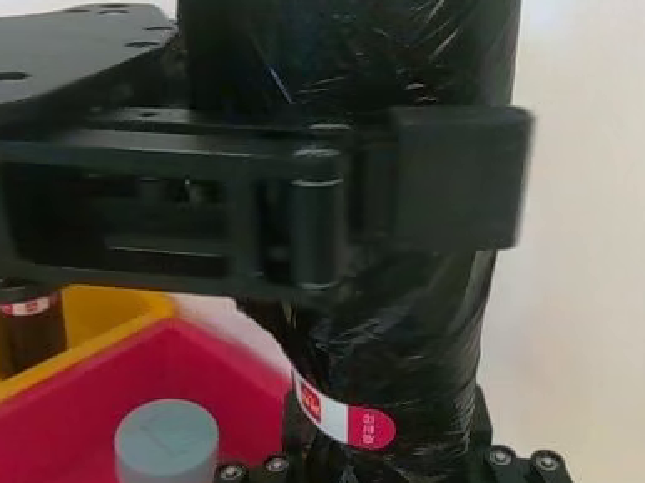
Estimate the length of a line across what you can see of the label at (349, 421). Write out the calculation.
Actual size ≈ 2.3 cm
Opposite edges: (294, 393), (392, 444)
Size in pixels = √((392 - 294)² + (444 - 393)²) = 110 px
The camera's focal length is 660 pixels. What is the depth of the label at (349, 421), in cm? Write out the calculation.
Distance from the camera = focal length × actual size / size in pixels = 660 × 2.3 / 110 = 13.8 cm
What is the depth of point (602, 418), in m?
0.284
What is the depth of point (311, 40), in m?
0.084
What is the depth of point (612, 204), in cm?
24.8
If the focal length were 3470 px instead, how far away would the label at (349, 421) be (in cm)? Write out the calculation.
Distance from the camera = focal length × actual size / size in pixels = 3470 × 2.3 / 110 = 72.6 cm
